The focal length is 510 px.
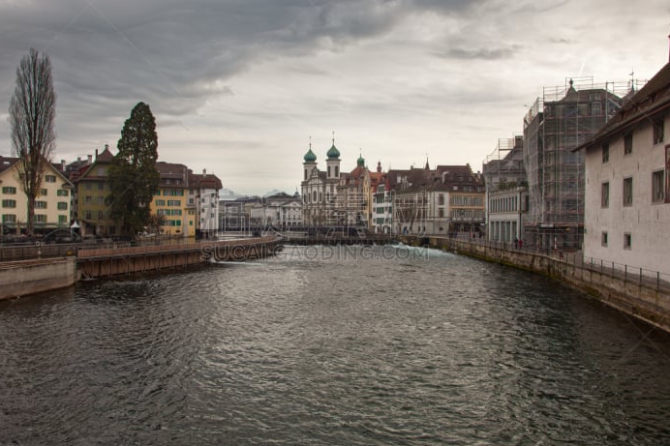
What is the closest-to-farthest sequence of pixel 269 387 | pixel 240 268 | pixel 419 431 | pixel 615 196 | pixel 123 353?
pixel 419 431
pixel 269 387
pixel 123 353
pixel 615 196
pixel 240 268

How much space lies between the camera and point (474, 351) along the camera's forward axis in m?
22.0

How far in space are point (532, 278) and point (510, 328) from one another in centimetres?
2085

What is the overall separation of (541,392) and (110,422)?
1351 centimetres

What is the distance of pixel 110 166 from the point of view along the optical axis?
65.0 m

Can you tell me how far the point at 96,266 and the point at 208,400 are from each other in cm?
3473

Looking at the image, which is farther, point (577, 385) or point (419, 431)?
point (577, 385)

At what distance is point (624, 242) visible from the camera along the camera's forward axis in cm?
3326

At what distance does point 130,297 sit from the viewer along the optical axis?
117 feet

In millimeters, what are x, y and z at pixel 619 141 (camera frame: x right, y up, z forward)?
(18910, 5408, 34971)

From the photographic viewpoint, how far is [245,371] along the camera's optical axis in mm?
19308

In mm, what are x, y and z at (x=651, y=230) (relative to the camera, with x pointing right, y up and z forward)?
(17726, -448, 29486)

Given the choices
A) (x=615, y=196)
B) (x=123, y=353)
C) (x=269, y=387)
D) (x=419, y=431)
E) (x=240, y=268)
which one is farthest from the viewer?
(x=240, y=268)

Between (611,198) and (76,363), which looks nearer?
(76,363)

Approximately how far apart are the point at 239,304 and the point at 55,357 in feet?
47.7

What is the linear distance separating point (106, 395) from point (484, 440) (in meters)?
11.7

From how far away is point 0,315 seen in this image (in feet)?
91.0

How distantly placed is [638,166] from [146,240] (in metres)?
55.5

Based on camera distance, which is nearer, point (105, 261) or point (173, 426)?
point (173, 426)

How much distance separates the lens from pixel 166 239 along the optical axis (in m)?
71.0

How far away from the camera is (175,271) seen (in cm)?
5434

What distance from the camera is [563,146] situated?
5408cm

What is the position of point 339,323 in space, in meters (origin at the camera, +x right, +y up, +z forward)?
(0.22, -5.51, 27.93)
